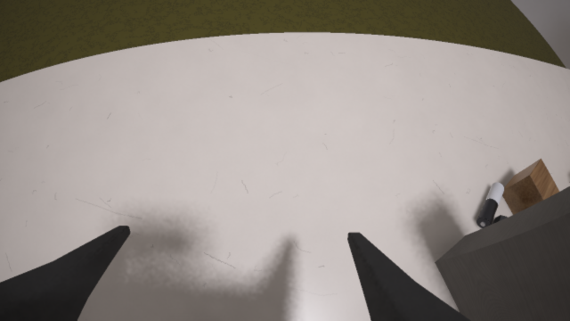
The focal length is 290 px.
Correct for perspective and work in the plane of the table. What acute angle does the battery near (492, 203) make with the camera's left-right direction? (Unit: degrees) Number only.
44
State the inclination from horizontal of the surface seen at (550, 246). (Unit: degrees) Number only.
90
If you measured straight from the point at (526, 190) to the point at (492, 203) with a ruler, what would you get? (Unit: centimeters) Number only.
4.5
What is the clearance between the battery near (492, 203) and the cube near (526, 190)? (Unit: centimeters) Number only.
0.7
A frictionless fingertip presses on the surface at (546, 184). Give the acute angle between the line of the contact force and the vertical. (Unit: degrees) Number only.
0
